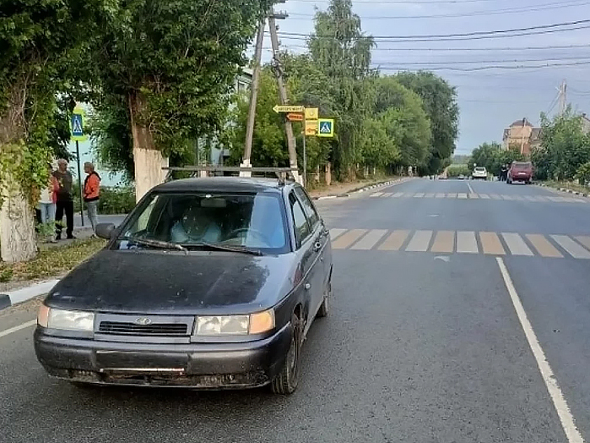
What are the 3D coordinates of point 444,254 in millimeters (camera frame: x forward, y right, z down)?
(11049, 2732, 610)

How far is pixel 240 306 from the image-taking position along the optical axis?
3820 mm

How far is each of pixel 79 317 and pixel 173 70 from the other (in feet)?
28.3

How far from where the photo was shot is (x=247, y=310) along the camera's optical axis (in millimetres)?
3801

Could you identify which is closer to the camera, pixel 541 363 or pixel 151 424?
pixel 151 424

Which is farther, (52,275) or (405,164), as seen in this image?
(405,164)

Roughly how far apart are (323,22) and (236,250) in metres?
36.9

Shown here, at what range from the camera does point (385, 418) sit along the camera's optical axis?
404cm

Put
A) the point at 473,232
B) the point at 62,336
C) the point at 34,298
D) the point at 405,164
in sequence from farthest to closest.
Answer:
the point at 405,164 > the point at 473,232 > the point at 34,298 > the point at 62,336

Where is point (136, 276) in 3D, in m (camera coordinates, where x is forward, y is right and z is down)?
(4.25, -1.12, 0.38)

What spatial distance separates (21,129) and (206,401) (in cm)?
606

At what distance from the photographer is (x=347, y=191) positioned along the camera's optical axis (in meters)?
34.2

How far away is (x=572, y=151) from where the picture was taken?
4642 cm

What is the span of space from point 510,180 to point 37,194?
50.1 meters

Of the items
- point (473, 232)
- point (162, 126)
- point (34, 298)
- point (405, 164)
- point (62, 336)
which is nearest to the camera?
point (62, 336)

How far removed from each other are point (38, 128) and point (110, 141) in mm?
13030

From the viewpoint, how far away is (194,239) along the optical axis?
5038 millimetres

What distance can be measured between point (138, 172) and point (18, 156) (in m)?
3.98

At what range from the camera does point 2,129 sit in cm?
850

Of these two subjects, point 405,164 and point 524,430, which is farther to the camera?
point 405,164

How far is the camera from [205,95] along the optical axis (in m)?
12.1

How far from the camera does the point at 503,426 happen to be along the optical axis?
156 inches

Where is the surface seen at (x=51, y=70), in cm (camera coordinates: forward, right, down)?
(842, -340, -211)
